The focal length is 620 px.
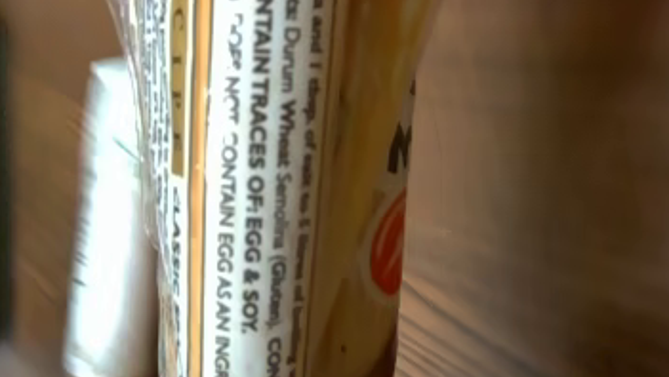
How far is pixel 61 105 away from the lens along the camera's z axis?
440 millimetres

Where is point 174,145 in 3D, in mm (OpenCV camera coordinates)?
(-16, -4, 59)

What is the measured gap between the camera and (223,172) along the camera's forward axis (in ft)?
0.178

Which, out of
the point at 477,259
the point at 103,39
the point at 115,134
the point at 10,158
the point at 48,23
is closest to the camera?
the point at 477,259

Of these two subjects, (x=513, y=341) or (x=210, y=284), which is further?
(x=513, y=341)

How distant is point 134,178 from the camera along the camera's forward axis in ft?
1.111

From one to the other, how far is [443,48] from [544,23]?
0.035 meters

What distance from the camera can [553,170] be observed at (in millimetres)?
196

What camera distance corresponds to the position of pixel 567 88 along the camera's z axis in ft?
0.629

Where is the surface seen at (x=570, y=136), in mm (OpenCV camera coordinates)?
(68, -15, 192)

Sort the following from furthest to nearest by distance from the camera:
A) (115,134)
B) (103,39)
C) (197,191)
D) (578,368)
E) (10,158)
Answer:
(10,158), (103,39), (115,134), (578,368), (197,191)

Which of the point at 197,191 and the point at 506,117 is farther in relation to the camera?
the point at 506,117

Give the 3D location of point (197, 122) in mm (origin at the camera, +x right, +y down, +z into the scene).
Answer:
(-13, -6, 55)

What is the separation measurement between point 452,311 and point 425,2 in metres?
0.164

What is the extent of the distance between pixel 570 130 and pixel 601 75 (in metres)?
0.017

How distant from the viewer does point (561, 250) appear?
0.196m

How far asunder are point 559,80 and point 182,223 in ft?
0.527

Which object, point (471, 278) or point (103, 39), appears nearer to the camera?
point (471, 278)

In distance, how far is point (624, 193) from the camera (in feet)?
0.602

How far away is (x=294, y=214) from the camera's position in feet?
0.184

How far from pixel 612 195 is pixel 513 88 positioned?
4.3cm

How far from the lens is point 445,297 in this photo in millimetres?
225

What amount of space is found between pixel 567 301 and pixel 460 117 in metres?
0.067
